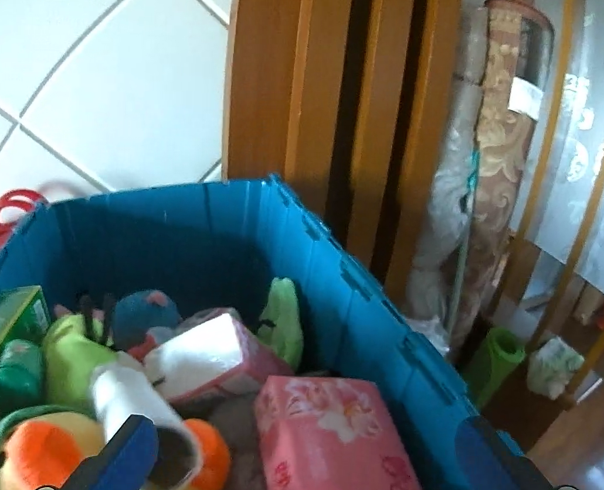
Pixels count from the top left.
I want to know how far pixel (x=435, y=178) is from the camera. Give it in cm.
Answer: approximately 85.4cm
What depth would a depth sensor at the camera report for pixel (x=589, y=119) in cm?
Answer: approximately 79.9cm
Compute the depth of pixel (x=407, y=85) in camera coordinates. Give it in cm.
Answer: approximately 73.8cm
how far past pixel (x=257, y=388) is pixel (x=131, y=202), depth-wise
Give it in cm.
Answer: approximately 29.0cm
